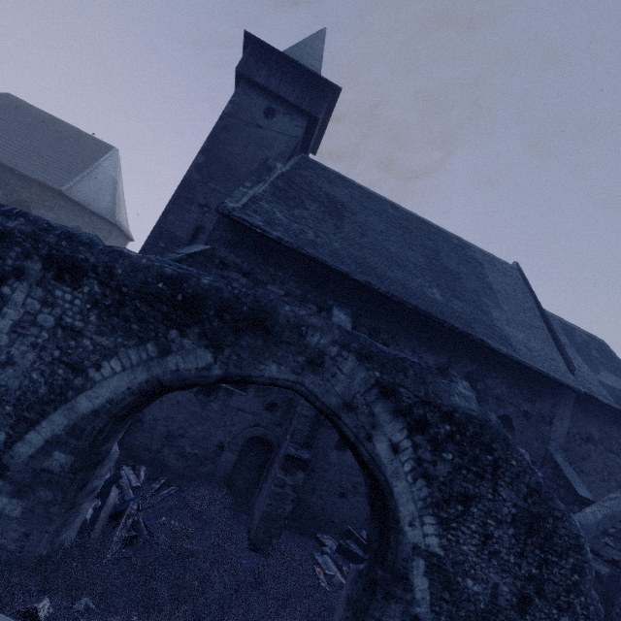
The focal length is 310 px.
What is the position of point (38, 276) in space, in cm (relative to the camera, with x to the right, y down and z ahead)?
(-393, -50, 448)

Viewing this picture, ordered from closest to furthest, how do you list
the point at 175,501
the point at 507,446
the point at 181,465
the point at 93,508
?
1. the point at 507,446
2. the point at 93,508
3. the point at 175,501
4. the point at 181,465

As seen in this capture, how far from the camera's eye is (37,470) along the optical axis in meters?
4.14

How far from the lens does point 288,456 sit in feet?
23.7

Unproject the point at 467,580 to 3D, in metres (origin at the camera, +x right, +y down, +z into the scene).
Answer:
(2.32, 4.00, 4.60)

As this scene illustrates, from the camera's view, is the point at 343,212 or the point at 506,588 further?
the point at 343,212

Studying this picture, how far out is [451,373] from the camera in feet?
32.2

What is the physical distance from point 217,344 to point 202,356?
0.28 meters

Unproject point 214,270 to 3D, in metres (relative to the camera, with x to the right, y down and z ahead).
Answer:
(-2.74, -1.16, 8.91)

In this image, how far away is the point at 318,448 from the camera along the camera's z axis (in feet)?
29.1

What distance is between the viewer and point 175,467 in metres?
8.03

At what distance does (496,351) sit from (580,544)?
600cm

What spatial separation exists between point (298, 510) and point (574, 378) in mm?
10526

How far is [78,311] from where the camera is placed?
452cm

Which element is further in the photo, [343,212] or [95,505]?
[343,212]

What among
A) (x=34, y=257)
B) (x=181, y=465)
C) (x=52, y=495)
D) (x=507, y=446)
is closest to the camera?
(x=52, y=495)

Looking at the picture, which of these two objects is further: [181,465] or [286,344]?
[181,465]

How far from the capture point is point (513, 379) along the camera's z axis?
10.5 m

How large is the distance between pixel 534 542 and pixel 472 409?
2162mm

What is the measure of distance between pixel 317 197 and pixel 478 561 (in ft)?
37.4

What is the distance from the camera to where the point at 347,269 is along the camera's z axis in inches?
368

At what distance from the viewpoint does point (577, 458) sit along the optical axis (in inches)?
435

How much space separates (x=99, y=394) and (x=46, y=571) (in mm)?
2396
